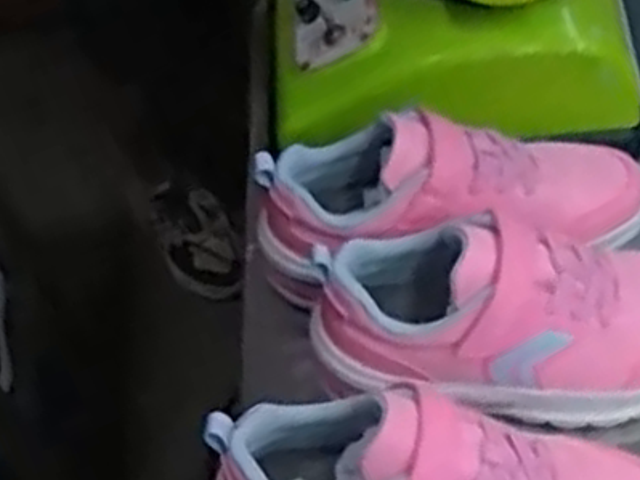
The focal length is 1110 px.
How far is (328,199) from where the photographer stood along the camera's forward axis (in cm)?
66.4

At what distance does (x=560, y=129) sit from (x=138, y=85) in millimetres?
981

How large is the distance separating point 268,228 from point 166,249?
2.985ft

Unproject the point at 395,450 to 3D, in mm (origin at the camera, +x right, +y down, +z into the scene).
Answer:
(33, 93, 490)

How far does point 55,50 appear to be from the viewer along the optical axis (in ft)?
5.020

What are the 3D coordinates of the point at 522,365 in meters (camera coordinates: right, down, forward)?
(0.103, 0.064, 0.570)

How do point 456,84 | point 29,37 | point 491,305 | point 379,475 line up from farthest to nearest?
point 29,37 > point 456,84 > point 491,305 > point 379,475

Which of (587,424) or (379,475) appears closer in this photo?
(379,475)

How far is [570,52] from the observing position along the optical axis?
0.679 metres

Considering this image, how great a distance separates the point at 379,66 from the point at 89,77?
96.0cm

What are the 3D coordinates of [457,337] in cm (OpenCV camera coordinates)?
(6.9, 4.9, 55.8)

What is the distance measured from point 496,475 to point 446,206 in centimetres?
16.4

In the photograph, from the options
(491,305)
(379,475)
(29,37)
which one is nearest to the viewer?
(379,475)

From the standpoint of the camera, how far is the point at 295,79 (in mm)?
715

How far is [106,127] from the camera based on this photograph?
163.0 centimetres

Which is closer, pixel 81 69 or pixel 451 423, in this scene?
pixel 451 423

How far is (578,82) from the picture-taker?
2.269 ft

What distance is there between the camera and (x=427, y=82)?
67.8cm

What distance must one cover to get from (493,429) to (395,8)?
0.294 metres

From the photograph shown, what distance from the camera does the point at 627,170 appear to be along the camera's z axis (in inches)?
25.25

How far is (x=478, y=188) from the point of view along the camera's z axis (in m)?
0.609

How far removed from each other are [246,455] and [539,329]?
0.535 ft

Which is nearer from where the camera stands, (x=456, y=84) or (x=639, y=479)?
(x=639, y=479)
